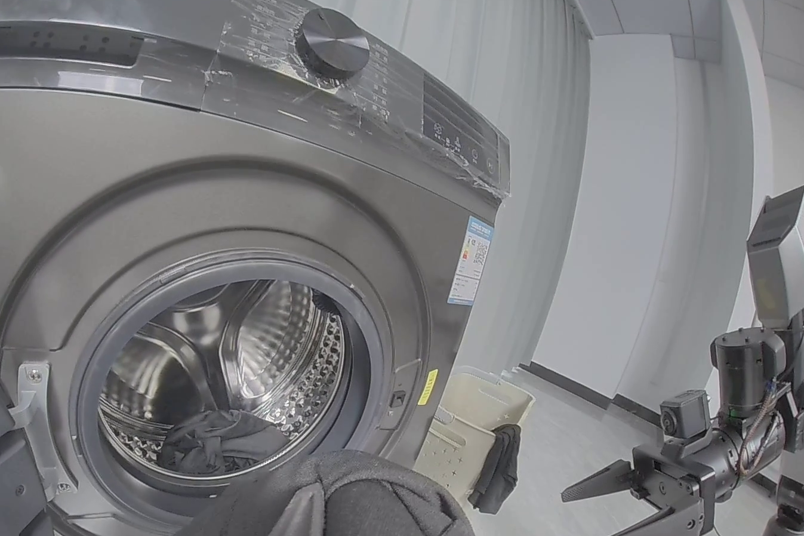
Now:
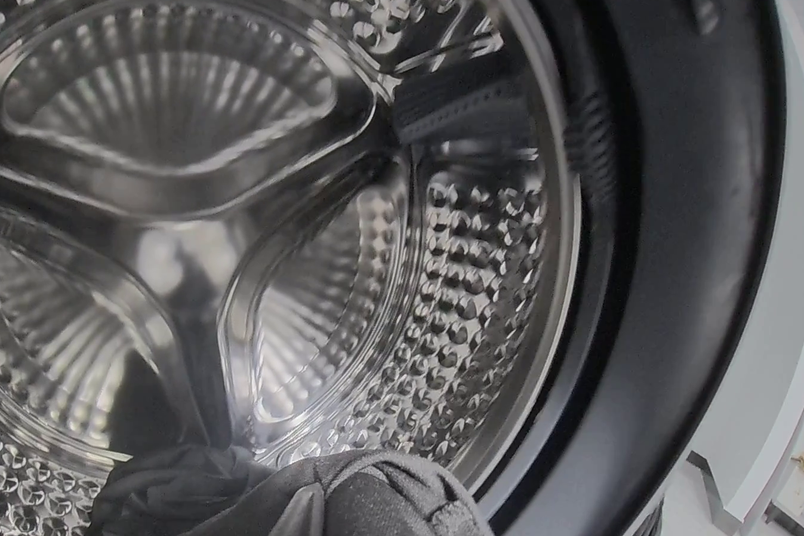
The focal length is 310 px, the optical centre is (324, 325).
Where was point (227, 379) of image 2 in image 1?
[225, 375]
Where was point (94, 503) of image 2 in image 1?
[161, 447]
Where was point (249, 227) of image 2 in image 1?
[227, 301]
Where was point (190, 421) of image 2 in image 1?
[207, 399]
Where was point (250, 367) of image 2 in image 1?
[237, 369]
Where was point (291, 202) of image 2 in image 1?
[246, 284]
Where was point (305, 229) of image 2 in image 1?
[255, 295]
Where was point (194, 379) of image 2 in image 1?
[208, 376]
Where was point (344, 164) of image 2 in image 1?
hidden
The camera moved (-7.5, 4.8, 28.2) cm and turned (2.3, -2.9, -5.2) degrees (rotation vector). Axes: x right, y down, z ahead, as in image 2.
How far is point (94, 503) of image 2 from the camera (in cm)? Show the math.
Match in image 1: (161, 447)
Lens distortion: too large to triangulate
Depth ~ 22.4 cm
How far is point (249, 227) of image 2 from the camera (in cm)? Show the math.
Match in image 1: (227, 301)
Lens distortion: small
Without the rotation = (227, 301) rotated by (-2.3, 2.9, 5.2) degrees = (246, 306)
Disparity in y = 306 - 227 = 79 px
Pixels from centre = 306 - 325 = -19 px
Depth = (focal length * move down - pixels from centre * move ahead) / disparity = (310 * 4.8 - (-19) * 28.2) / 79 = (1488 - (-535.8)) / 79 = 2023.8 / 79 = 25.6 cm
